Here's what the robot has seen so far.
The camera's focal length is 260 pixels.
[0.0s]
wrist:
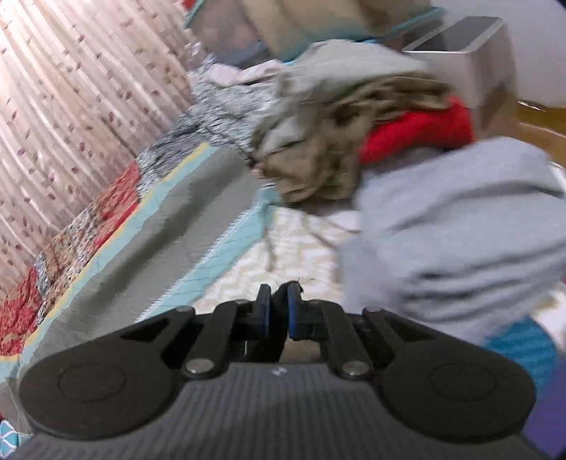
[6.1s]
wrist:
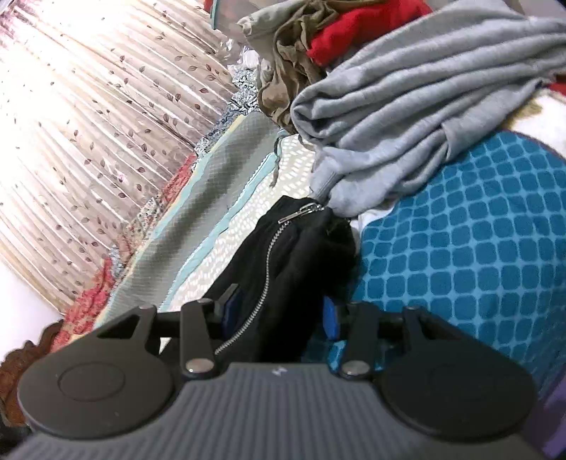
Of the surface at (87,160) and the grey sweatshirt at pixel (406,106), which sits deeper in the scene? surface at (87,160)
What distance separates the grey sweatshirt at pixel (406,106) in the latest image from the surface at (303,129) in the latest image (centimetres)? 7.5
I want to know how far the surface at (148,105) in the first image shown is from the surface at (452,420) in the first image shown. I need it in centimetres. 142.2
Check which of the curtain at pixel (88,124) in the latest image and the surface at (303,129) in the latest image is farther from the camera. curtain at pixel (88,124) in the latest image
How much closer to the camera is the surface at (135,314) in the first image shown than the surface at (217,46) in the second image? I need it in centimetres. 69.7
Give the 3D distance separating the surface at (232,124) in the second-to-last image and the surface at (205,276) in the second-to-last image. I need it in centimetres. 49.4
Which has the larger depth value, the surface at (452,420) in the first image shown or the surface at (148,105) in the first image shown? surface at (148,105) in the first image shown
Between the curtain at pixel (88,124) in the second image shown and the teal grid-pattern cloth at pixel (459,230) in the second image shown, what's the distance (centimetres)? 160.6
